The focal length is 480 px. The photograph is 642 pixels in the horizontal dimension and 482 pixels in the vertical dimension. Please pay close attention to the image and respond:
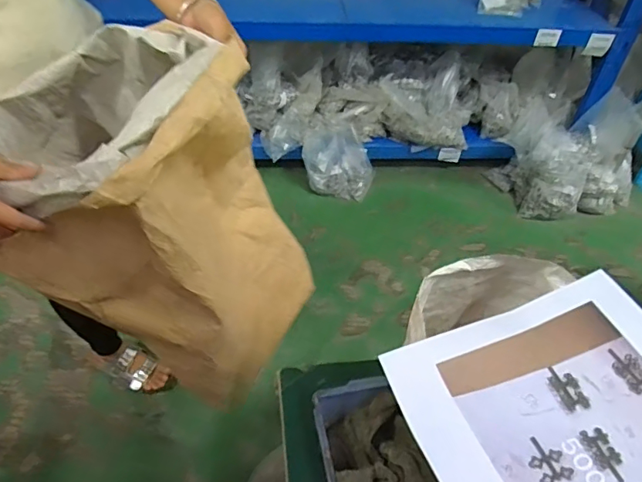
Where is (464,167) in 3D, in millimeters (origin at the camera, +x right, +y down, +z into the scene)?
(583, -298, 1952)

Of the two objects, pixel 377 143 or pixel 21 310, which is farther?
pixel 377 143

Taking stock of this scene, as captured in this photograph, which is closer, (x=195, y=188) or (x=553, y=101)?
(x=195, y=188)

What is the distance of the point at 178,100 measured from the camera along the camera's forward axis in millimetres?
463

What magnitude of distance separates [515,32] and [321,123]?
71.9cm

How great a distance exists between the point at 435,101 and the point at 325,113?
40.8 cm

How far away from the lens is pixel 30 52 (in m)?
0.618

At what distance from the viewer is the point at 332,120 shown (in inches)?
70.81

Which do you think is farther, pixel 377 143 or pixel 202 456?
pixel 377 143

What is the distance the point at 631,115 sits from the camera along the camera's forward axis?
5.583 feet

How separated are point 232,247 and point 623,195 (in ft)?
5.585

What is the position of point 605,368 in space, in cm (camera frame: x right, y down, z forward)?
(20.8, 9.4, 35.3)

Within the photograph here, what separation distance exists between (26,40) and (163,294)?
361 mm

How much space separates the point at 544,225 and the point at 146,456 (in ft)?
4.729

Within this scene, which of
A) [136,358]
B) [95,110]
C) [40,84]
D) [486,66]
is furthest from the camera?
[486,66]

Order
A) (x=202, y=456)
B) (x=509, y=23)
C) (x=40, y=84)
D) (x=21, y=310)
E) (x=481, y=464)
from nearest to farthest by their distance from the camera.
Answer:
(x=481, y=464) → (x=40, y=84) → (x=202, y=456) → (x=21, y=310) → (x=509, y=23)

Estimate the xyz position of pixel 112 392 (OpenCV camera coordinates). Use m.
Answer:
(-0.513, 0.371, 1.185)

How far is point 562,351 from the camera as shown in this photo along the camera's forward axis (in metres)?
0.366

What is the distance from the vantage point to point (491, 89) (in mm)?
1847

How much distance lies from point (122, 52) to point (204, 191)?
0.644ft

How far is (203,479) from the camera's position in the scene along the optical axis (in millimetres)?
1056

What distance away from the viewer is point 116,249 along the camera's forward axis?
0.594 metres

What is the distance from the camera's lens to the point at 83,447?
1.100m
